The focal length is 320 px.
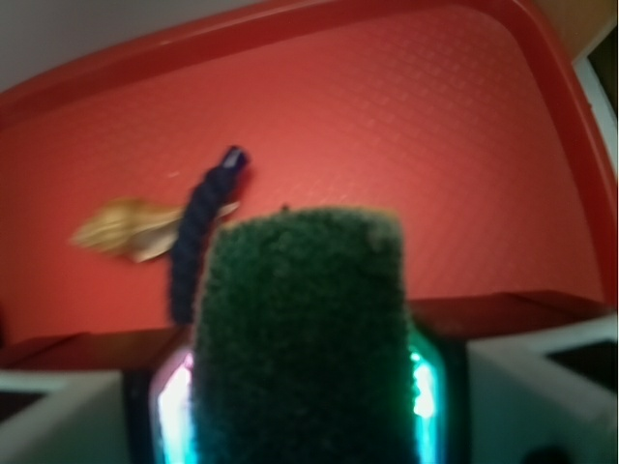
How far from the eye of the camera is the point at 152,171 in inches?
7.53

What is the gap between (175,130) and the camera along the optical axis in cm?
19.4

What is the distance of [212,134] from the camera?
19.5cm

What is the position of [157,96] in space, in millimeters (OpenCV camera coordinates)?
(-88, -90, 200)

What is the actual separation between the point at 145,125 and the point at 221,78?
0.056 m

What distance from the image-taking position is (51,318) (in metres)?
0.189

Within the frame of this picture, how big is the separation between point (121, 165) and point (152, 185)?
25 mm

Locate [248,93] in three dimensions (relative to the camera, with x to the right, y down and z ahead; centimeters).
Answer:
(-2.9, -9.0, 19.7)

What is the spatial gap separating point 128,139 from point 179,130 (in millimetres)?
34

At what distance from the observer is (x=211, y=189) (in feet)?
0.591

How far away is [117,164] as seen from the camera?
19.4 cm

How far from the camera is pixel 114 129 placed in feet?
0.648

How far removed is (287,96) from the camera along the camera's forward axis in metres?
0.195

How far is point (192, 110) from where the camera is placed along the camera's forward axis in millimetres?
195

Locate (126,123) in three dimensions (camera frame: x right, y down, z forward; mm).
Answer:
(-107, -72, 197)
